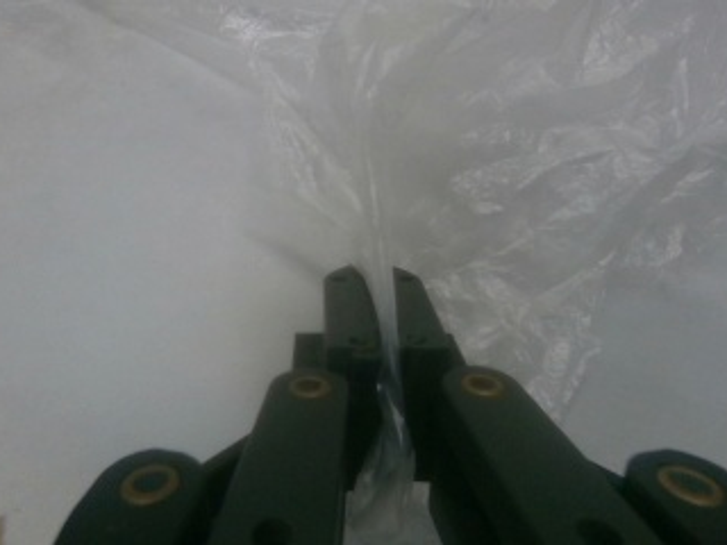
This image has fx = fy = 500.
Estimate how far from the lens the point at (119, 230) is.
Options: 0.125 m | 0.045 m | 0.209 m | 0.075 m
0.125 m

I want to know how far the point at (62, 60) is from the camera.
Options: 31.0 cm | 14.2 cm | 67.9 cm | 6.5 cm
14.2 cm

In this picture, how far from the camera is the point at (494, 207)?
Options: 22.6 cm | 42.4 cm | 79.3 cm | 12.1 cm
12.1 cm

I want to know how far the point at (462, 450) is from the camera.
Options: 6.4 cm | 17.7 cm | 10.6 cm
6.4 cm

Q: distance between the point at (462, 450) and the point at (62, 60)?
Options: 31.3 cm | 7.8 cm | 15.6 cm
15.6 cm

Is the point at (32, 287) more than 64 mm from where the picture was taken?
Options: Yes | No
Yes

